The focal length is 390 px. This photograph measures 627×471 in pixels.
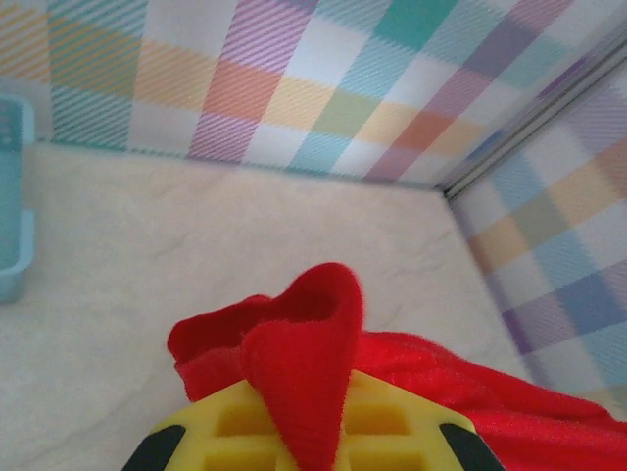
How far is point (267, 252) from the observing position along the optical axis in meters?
0.554

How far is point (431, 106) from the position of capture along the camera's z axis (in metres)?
0.643

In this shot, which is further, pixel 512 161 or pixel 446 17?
pixel 512 161

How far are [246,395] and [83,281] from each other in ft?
1.376

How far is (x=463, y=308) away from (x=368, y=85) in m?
0.418

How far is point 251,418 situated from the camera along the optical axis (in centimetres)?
7.1

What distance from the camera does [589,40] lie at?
1.979 feet

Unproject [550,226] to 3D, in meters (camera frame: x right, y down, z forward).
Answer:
(0.460, -0.020, 0.724)

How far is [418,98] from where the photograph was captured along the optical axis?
2.027ft

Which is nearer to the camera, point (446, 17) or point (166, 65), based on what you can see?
point (166, 65)

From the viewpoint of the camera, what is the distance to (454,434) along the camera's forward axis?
2.36 inches

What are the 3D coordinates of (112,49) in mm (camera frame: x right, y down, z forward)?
(-217, -208, 422)

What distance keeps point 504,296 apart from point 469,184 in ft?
0.829

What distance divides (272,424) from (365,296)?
21.21 inches

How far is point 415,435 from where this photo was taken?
0.060 metres

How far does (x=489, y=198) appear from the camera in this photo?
832 millimetres

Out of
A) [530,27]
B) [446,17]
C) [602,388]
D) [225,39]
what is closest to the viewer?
[225,39]
